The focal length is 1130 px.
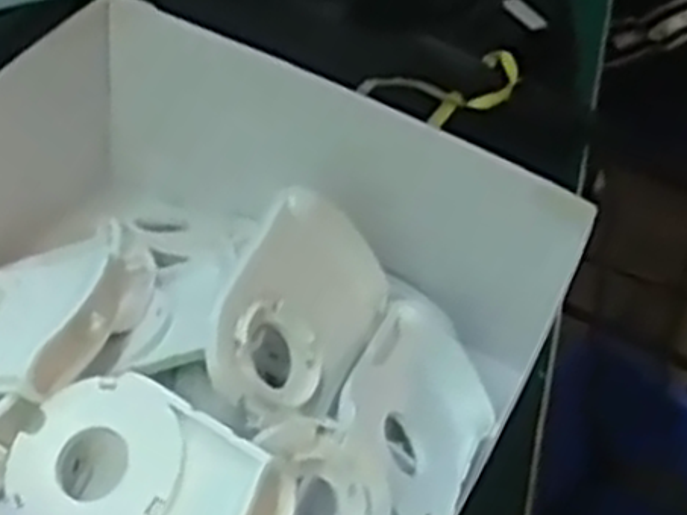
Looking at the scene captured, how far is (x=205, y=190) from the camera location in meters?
0.467

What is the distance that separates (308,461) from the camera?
0.319 m

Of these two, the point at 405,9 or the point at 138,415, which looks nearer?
the point at 138,415

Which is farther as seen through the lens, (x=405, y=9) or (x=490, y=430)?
(x=405, y=9)

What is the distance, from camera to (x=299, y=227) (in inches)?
14.98

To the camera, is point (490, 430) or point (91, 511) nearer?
point (91, 511)

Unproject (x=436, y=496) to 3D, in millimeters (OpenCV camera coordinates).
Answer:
(30, 77, 363)

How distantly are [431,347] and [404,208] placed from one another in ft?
0.204

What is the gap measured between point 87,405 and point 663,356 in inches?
48.90

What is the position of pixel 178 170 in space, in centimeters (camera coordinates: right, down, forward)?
(-6.8, -3.6, 46.4)

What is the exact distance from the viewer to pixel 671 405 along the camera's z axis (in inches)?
47.17

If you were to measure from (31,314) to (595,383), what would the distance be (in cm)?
88.6

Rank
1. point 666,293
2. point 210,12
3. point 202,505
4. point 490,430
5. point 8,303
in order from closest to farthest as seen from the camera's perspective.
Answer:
point 202,505 → point 8,303 → point 490,430 → point 210,12 → point 666,293

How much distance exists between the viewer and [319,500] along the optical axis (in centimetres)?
34.0

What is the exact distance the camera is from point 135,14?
0.421 metres

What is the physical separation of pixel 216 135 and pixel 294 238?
81 mm

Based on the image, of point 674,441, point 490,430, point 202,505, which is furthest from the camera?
point 674,441

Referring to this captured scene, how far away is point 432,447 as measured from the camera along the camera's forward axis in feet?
1.232

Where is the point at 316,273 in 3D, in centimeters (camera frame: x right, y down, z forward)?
(-0.9, 0.5, 38.2)

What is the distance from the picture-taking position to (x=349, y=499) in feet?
1.076

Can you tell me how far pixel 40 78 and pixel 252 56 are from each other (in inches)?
3.54

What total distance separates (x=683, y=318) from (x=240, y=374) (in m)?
1.205

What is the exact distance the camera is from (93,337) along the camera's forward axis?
0.341 meters
